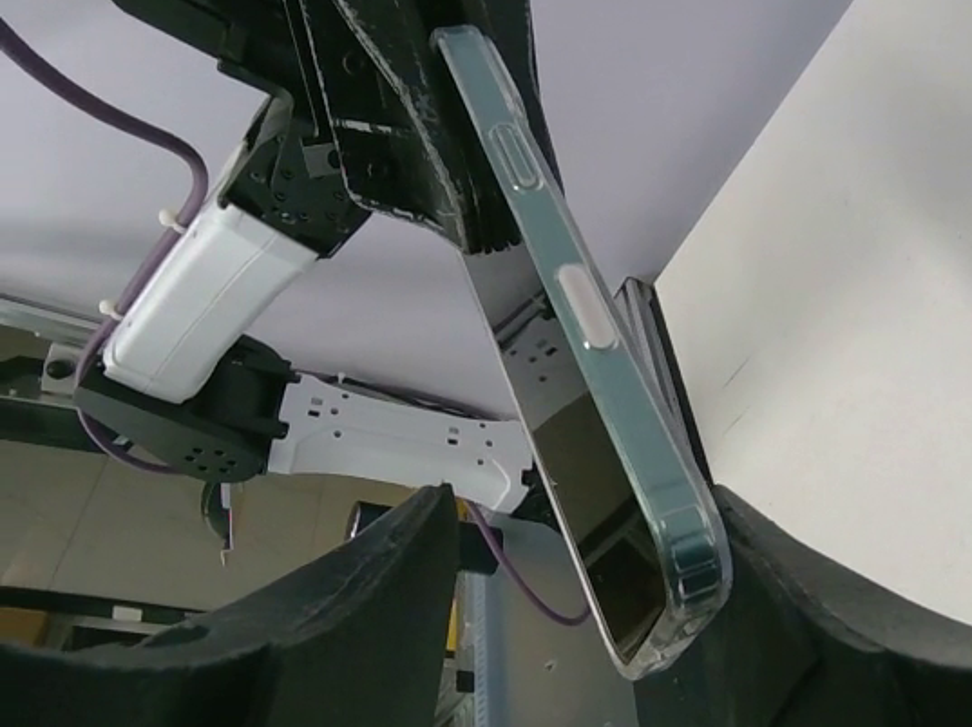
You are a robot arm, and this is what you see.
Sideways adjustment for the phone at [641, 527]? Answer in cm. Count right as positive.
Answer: 1.0
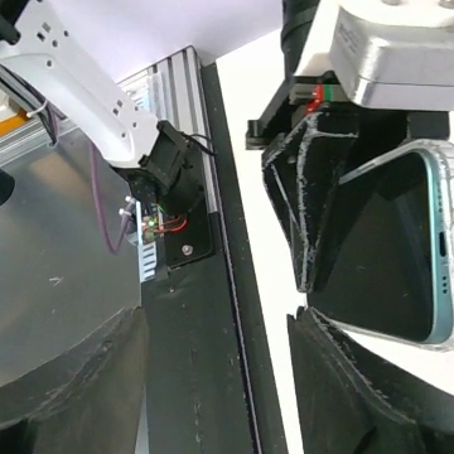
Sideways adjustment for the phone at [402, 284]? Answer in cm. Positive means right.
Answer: 7.1
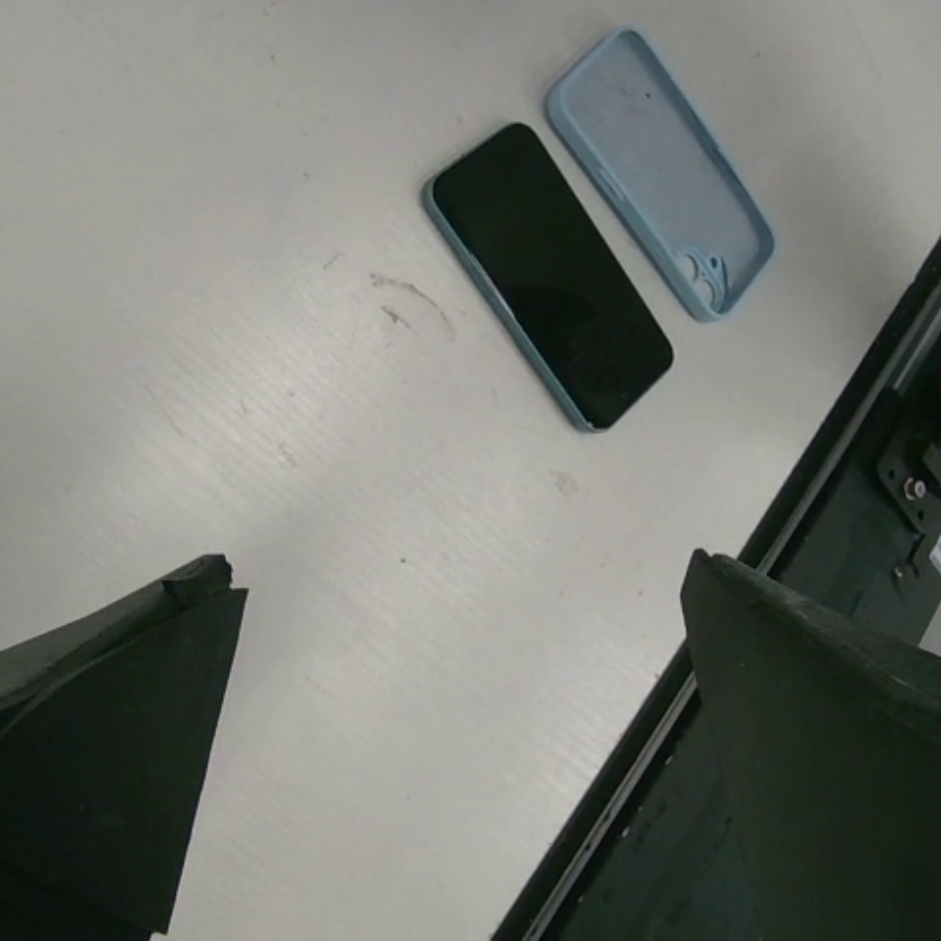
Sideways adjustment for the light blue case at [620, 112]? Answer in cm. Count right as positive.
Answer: 7.6
